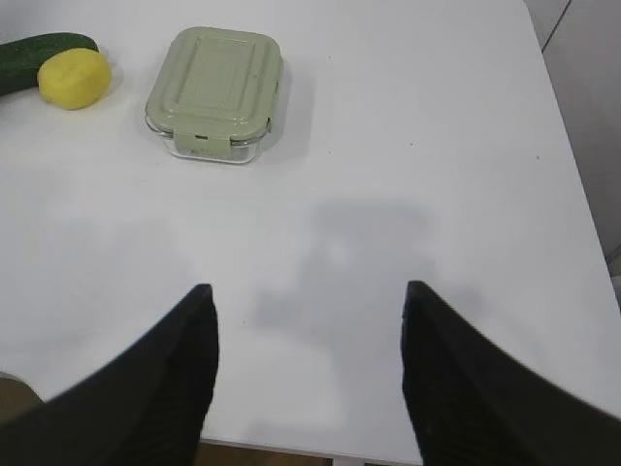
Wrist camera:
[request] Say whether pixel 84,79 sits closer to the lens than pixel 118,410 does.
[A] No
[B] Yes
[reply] A
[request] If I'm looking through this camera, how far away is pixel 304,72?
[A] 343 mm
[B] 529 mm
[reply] B
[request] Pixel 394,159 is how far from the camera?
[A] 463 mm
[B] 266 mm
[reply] A
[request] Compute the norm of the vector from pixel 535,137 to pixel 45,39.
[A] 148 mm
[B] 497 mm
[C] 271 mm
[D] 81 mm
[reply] B
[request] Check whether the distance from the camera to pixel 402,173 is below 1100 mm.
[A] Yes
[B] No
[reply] A
